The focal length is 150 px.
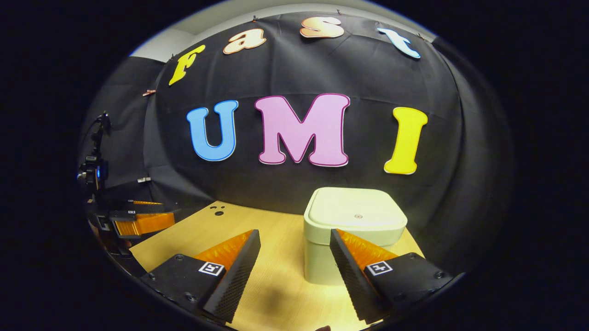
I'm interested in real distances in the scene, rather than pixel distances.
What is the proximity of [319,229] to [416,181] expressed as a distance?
560mm

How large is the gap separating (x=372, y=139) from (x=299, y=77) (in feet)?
1.220

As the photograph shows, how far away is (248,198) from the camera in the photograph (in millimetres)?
773

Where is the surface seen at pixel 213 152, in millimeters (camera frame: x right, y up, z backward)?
(-387, 98, -623)

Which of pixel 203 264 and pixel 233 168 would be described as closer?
pixel 203 264

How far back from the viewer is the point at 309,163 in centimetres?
57.1

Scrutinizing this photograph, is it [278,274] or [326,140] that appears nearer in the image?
[278,274]

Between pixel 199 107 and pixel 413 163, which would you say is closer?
pixel 413 163

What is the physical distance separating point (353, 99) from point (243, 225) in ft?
2.557

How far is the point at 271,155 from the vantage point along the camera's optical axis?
0.588 m

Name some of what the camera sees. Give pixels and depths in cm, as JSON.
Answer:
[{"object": "garbage bin", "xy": [354, 230], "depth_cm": 20.9}]

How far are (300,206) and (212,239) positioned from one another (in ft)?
1.517

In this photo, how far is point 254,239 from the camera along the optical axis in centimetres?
12.4

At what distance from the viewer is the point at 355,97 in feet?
1.380

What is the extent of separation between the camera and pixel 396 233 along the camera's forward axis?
18.8 centimetres

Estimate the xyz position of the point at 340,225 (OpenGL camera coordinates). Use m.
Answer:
(0.078, -0.104, -0.222)

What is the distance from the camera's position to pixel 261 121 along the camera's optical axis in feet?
1.755

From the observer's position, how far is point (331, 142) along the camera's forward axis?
1.678ft
